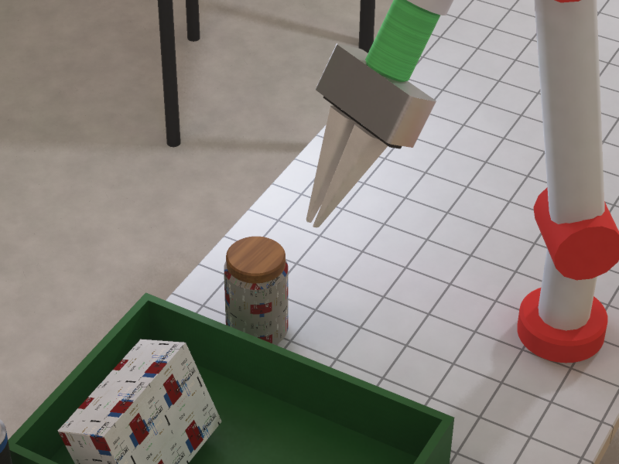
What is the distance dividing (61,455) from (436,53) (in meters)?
0.89

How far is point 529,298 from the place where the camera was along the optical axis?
176.8 cm

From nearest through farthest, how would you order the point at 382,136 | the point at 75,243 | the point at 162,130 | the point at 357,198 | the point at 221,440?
the point at 382,136, the point at 221,440, the point at 357,198, the point at 75,243, the point at 162,130

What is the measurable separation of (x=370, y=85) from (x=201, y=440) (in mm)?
411

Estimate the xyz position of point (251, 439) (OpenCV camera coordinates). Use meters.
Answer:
(-0.062, 0.223, 1.643)

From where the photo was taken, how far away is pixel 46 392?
2.57 meters

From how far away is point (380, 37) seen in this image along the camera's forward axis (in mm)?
1524

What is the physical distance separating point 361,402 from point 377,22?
1.93 metres

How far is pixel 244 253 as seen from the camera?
66.79 inches

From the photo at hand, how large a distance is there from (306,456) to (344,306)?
0.24m

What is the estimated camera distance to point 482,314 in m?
1.80

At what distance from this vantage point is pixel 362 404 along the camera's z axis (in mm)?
1621

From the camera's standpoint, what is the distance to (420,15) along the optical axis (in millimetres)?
1502

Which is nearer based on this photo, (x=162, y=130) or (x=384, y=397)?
(x=384, y=397)

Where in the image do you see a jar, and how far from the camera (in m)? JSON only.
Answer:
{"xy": [257, 288], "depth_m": 1.681}

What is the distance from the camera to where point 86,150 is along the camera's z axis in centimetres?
306.9

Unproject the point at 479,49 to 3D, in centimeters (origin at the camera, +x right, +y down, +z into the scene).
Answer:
(24.6, -26.5, 221.6)

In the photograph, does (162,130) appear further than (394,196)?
Yes
